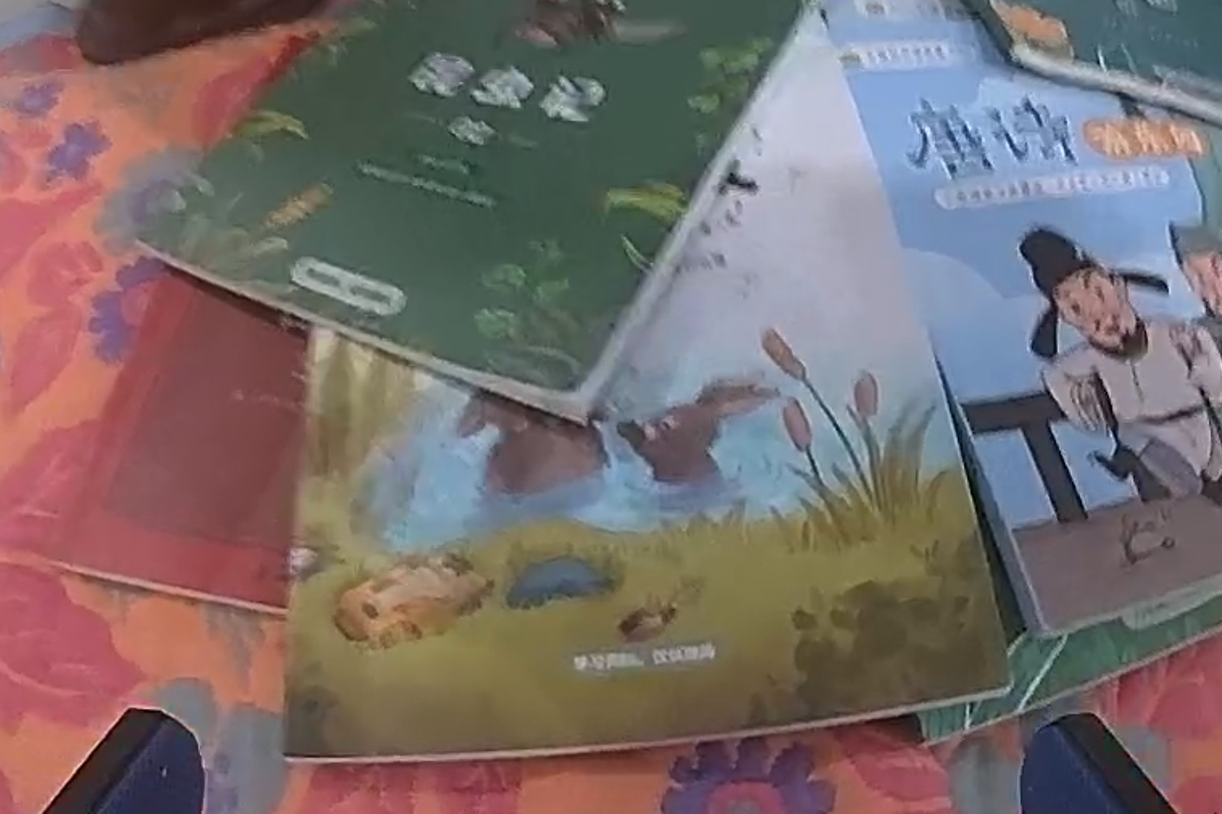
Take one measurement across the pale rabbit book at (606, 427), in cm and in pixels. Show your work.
True span: about 17.2 cm
Edge pixels: (300, 494), (931, 356)
Span in the image = sqrt((931 - 300)^2 + (494 - 356)^2) = 646 px
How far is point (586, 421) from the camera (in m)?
0.256
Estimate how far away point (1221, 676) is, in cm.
22.4
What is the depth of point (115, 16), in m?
0.371
